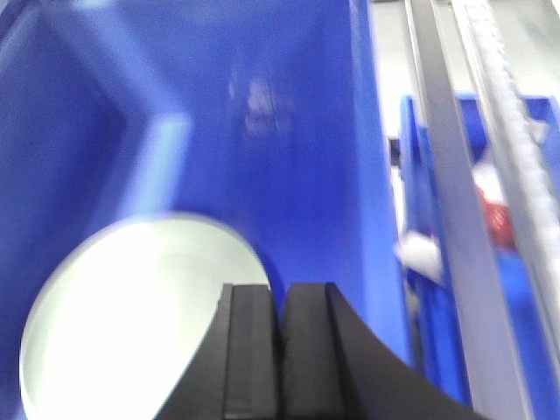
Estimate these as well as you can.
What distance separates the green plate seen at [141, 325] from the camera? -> Close to 15.7in.
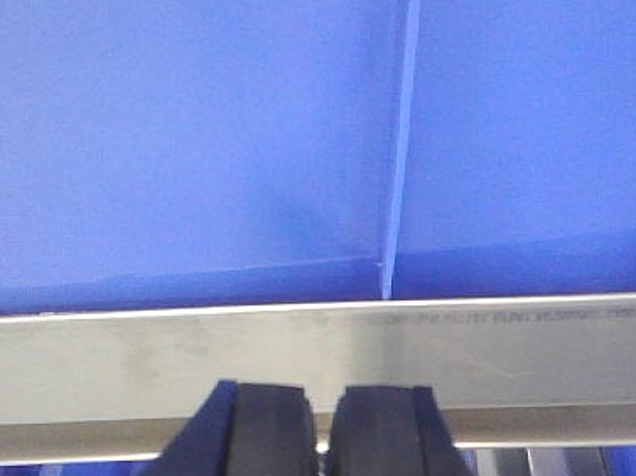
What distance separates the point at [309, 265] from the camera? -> Close to 10.9in.
